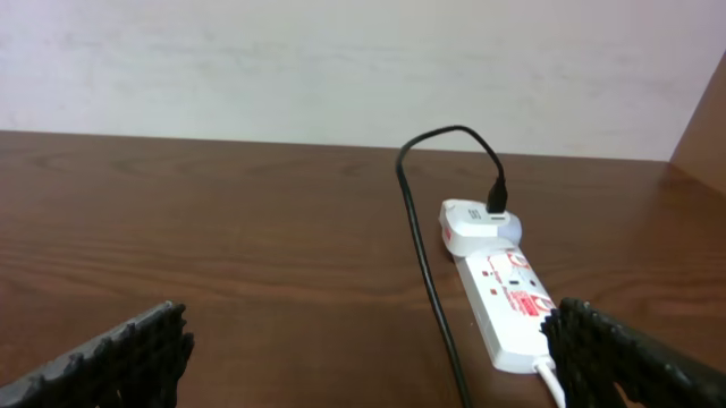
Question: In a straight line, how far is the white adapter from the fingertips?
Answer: Approx. 241 mm

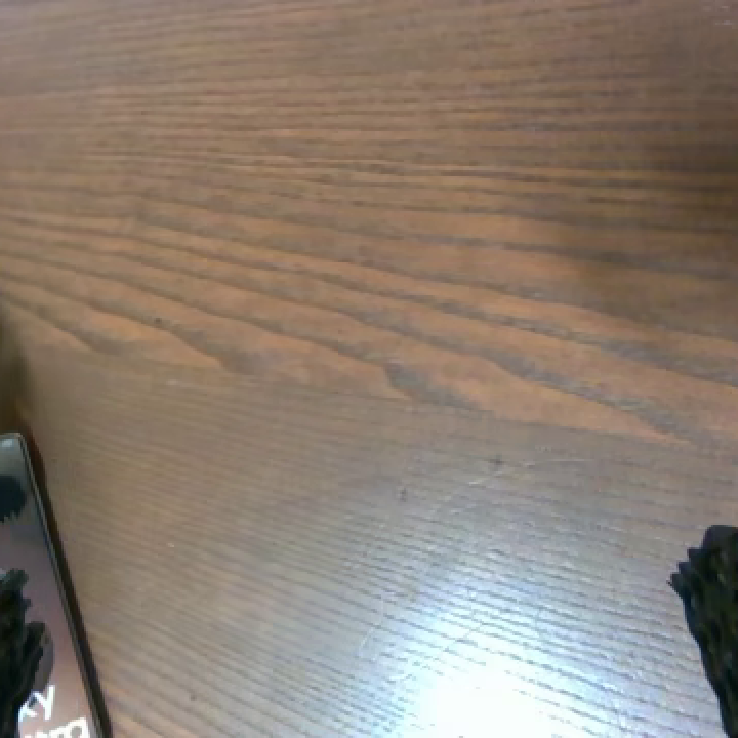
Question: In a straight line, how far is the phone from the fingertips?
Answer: Approx. 289 mm

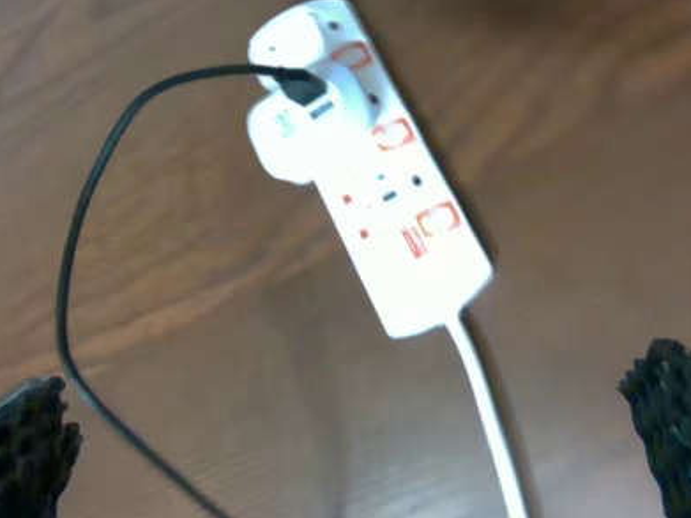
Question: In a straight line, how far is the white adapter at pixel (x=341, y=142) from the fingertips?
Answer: Approx. 224 mm

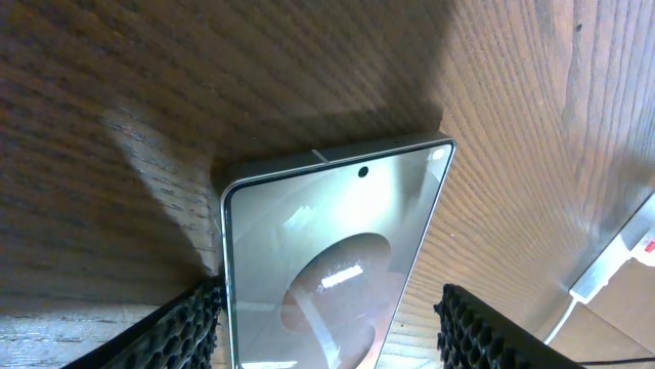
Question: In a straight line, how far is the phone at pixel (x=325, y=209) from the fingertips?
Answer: Approx. 27 mm

